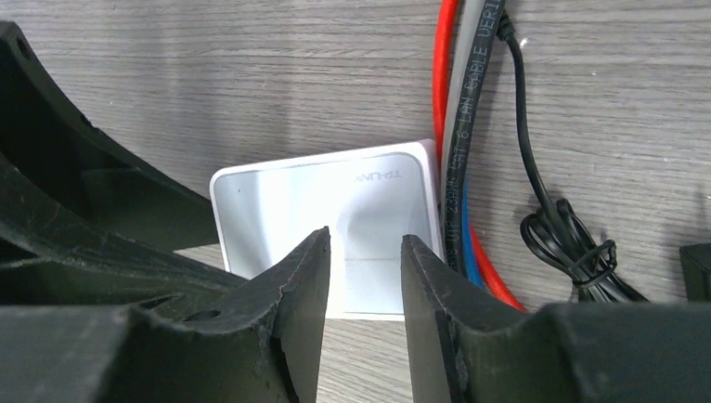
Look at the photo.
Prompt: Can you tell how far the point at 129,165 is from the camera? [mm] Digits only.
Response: 165

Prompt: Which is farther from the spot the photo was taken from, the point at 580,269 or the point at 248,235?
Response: point at 248,235

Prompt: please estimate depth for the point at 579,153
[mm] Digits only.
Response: 142

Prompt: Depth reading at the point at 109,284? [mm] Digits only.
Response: 132

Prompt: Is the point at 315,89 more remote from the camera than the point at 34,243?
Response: yep

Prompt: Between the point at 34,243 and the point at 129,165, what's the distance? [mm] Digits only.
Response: 66

